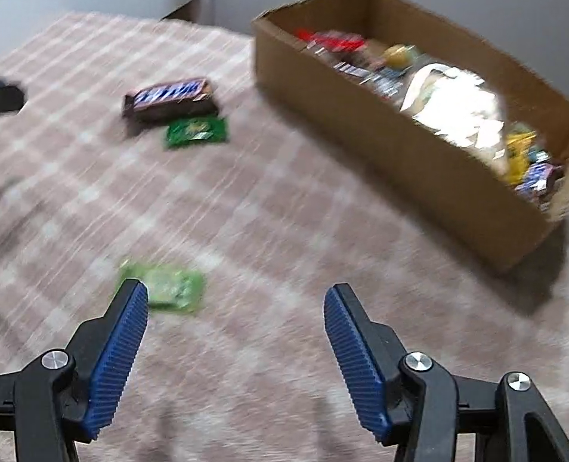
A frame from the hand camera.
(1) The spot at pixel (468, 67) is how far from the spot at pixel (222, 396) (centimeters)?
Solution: 33.4 centimeters
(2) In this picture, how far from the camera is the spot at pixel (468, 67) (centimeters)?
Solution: 29.3 centimeters
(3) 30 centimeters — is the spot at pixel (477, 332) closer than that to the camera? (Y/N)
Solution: Y
